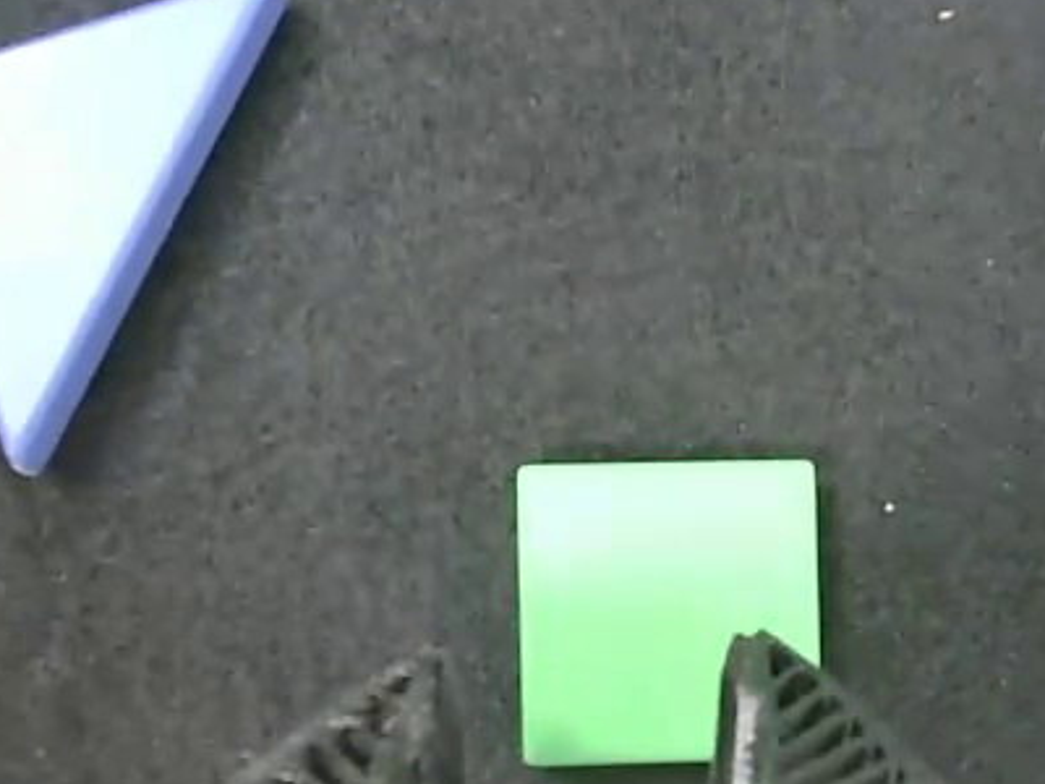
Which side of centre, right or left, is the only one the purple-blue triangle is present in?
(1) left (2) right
(1) left
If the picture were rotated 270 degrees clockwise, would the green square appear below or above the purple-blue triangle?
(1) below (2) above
(2) above
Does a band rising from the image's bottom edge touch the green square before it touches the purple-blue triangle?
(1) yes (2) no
(1) yes
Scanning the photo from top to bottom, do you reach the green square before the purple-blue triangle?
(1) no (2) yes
(1) no
